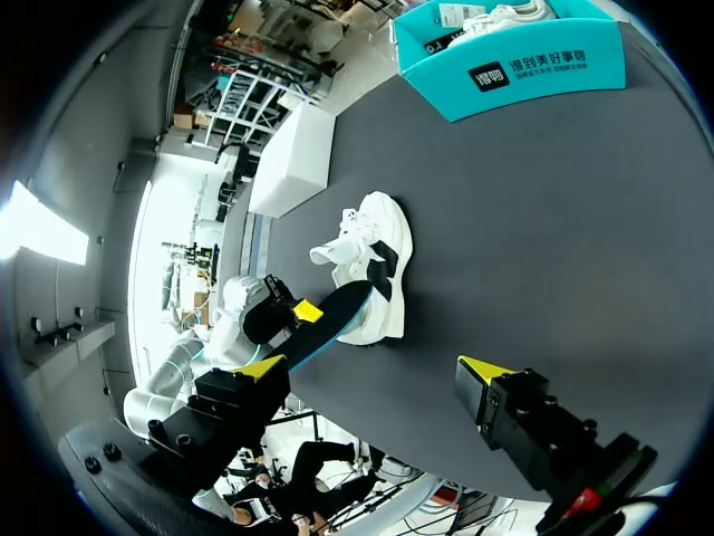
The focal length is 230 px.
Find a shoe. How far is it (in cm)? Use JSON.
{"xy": [373, 246], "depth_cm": 40.4}
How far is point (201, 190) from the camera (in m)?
3.166
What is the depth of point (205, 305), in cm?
352.6
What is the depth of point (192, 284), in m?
3.348
